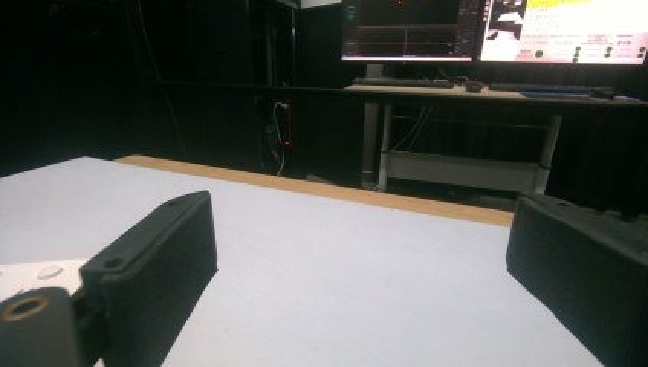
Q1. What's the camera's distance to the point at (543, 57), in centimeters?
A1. Around 144.1 centimeters.

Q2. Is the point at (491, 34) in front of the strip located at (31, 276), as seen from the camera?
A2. no

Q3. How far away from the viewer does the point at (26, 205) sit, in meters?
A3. Looks like 0.438 meters.

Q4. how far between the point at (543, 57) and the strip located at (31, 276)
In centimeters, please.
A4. It's about 178.9 centimeters.

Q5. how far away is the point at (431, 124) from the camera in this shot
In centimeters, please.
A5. The camera is 217.5 centimeters from the point at (431, 124).

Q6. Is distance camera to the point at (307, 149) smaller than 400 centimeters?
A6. yes

